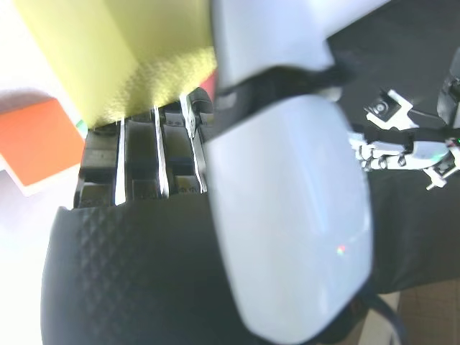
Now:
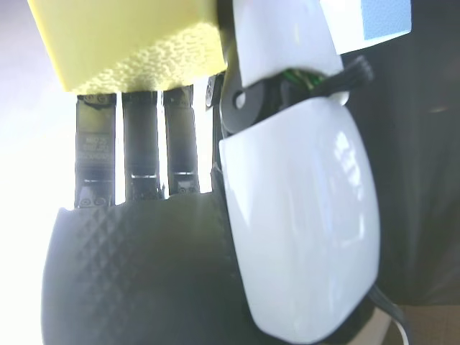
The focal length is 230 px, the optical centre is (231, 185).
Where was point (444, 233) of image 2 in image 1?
[378, 223]
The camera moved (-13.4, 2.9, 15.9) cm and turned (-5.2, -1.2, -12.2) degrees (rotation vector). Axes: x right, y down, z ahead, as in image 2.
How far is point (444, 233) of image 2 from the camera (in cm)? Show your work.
Match in image 1: (378, 223)
Lens distortion: too large to triangulate
Estimated depth ≈ 66.7 cm
